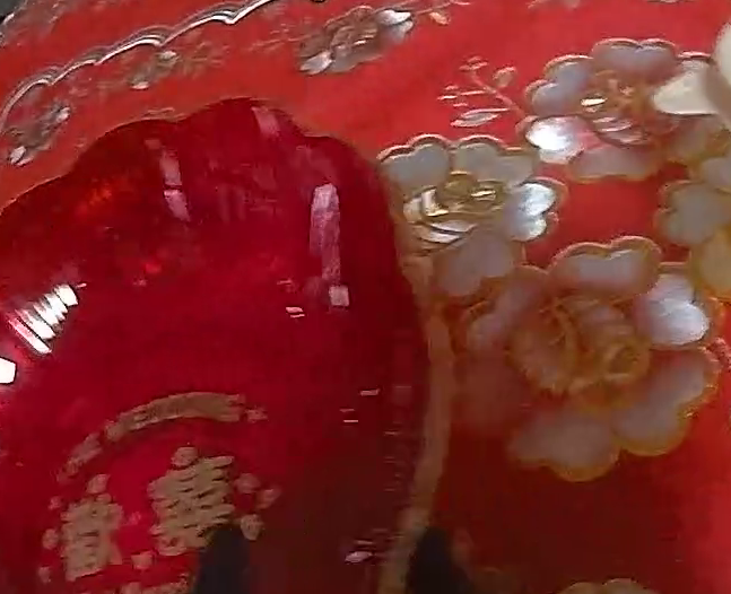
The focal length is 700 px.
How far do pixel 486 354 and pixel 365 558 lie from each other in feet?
0.178

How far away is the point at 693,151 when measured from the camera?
16.2 centimetres

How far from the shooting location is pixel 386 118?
21.8 cm

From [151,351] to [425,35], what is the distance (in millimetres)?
142

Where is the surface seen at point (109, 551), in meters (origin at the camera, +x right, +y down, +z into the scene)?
(-0.071, 0.070, 0.174)

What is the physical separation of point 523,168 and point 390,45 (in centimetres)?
8.6

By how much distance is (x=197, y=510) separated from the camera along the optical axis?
0.554ft

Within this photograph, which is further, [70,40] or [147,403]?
[70,40]

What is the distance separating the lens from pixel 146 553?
0.554ft

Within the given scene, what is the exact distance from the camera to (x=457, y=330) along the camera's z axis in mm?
167

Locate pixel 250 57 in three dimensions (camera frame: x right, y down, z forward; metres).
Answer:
(-0.047, -0.103, 0.280)

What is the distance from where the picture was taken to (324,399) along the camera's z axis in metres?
0.167

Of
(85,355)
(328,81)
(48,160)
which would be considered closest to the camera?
(85,355)

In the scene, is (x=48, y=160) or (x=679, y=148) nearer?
(x=679, y=148)

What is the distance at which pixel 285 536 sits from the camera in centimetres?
15.3

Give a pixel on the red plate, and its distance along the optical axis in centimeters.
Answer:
(124,378), 19.8 centimeters

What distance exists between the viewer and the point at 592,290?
0.155 m

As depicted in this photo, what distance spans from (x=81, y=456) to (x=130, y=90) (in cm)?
19.8
